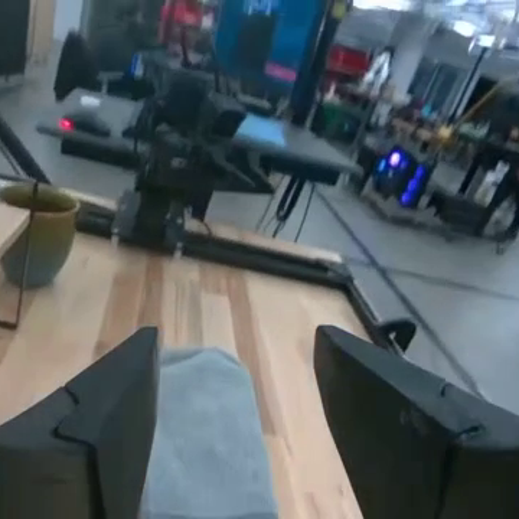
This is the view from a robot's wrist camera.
Measure how far the grey cloth near (x=209, y=473) is from the gripper's fingertips. Measure in m. Answer in a sentence. -> I'd put it at 0.338m.
